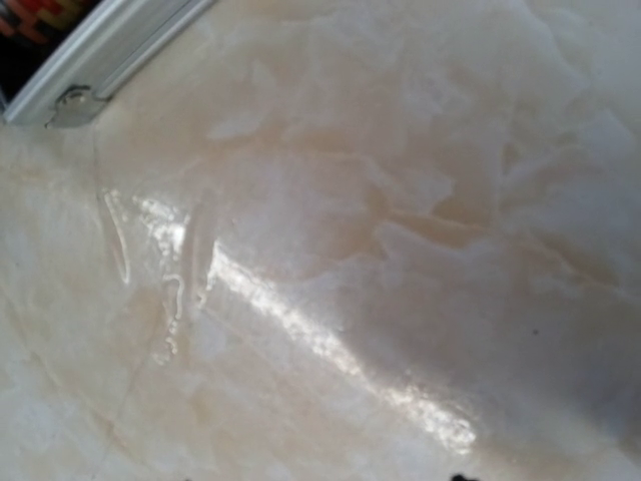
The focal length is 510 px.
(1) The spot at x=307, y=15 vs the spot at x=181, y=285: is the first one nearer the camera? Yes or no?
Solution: yes
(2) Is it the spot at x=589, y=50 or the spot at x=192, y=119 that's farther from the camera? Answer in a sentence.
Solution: I think the spot at x=192, y=119.
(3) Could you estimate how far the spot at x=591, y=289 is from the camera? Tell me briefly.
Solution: Estimated at 11.8 cm.
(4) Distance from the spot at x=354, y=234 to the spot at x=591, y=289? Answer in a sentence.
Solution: I get 6.3 cm.
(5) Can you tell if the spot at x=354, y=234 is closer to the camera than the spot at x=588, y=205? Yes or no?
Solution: no
